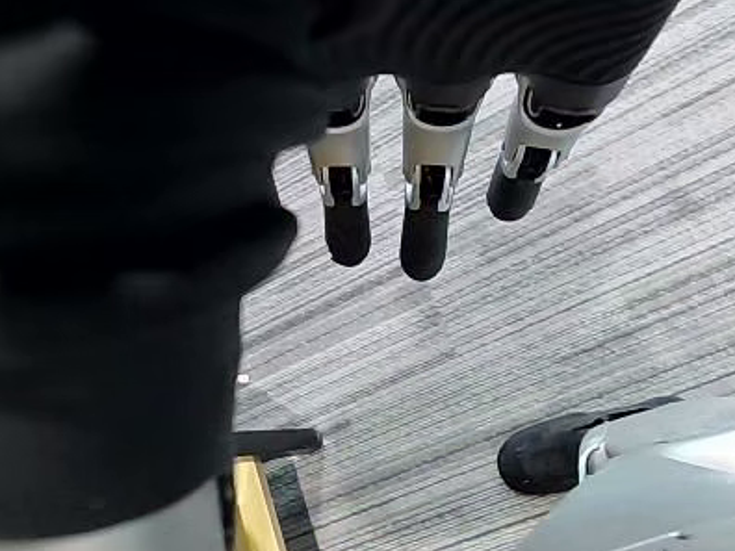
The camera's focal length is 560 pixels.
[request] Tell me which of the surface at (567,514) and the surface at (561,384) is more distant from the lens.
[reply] The surface at (561,384)
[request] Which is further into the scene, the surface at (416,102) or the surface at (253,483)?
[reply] The surface at (253,483)
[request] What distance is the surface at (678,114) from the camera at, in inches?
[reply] 20.9 in
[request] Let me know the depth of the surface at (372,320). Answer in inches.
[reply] 24.2 in
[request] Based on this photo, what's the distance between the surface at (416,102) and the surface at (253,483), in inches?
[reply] 19.1 in
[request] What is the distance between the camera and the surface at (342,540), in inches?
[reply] 22.9 in
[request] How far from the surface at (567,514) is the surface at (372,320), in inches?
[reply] 17.9 in
